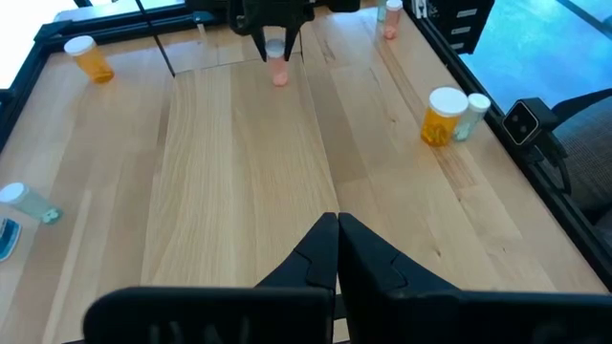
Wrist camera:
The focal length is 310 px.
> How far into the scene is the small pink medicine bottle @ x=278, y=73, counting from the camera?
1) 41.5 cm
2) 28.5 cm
1
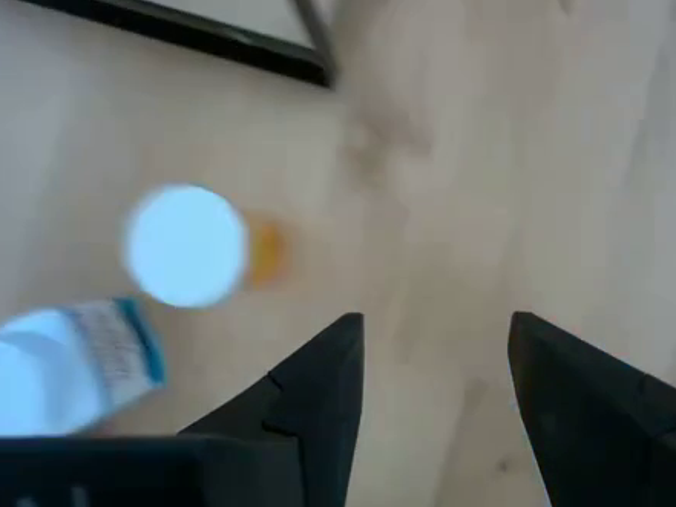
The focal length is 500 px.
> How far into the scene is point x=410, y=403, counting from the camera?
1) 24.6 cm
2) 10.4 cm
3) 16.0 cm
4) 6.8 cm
1
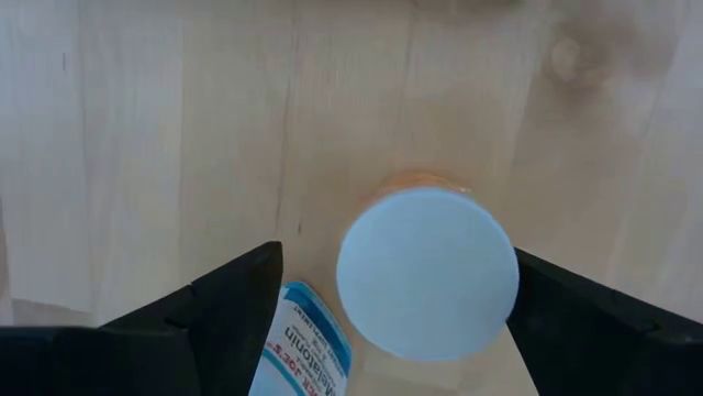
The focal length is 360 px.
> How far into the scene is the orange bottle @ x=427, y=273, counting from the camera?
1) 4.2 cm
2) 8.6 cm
2
